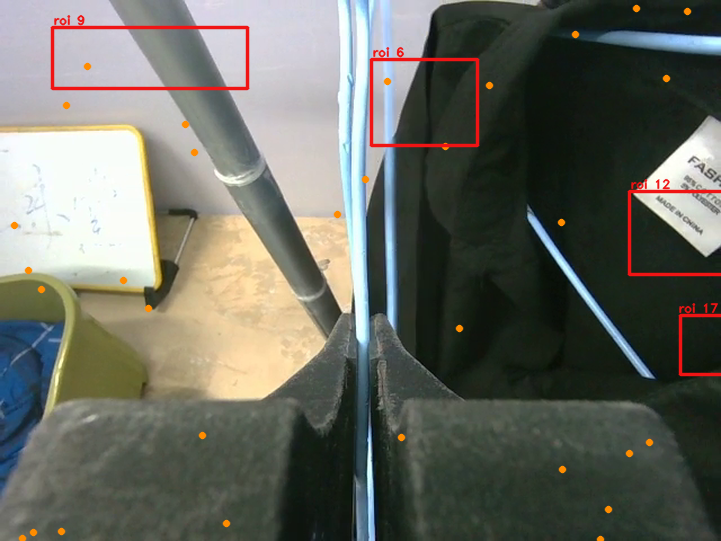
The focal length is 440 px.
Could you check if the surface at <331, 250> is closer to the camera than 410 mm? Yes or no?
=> no
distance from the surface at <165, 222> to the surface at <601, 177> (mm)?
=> The surface at <601, 177> lies at a distance from the surface at <165, 222> of about 645 mm.
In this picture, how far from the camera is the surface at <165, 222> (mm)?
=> Relative to the camera, the surface at <165, 222> sits at a depth of 671 mm.
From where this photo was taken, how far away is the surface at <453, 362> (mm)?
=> Looking through the camera, the surface at <453, 362> is about 358 mm away.
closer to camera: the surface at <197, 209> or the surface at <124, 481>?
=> Depth-wise, of the surface at <197, 209> and the surface at <124, 481>, the nearer is the surface at <124, 481>.
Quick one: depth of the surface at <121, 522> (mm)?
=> The distance between the lens and the surface at <121, 522> is 29 mm.
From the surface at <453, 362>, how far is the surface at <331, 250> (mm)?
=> The vector from the surface at <453, 362> to the surface at <331, 250> has a length of 301 mm.
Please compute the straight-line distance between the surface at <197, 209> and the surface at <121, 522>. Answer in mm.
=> The surface at <197, 209> and the surface at <121, 522> are 697 mm apart.
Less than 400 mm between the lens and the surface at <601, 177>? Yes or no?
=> yes
